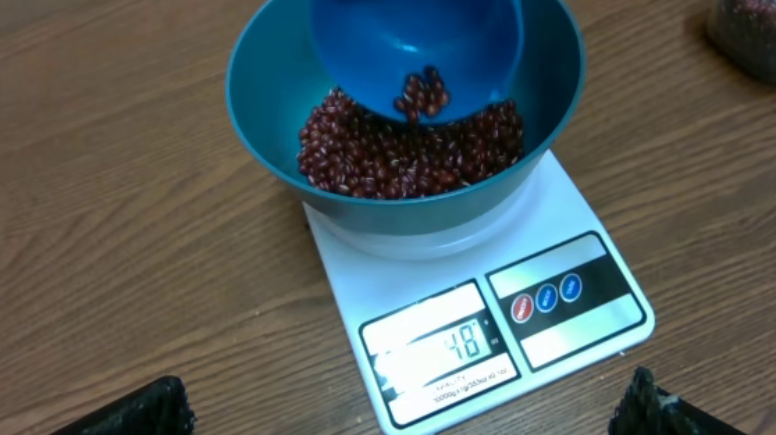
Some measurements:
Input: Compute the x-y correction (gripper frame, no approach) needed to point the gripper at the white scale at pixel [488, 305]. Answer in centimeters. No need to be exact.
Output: right 4, down 6
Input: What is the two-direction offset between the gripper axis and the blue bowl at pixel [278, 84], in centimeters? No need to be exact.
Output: left 7, up 4
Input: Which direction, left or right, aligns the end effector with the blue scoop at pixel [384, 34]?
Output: left
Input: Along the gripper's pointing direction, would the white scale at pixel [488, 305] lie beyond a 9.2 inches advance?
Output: No
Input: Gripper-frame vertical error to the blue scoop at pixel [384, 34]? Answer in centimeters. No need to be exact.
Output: up 7
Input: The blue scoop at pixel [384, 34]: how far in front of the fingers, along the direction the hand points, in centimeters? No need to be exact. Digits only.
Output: 17
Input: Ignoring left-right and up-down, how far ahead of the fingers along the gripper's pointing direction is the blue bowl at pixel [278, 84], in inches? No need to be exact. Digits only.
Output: 8
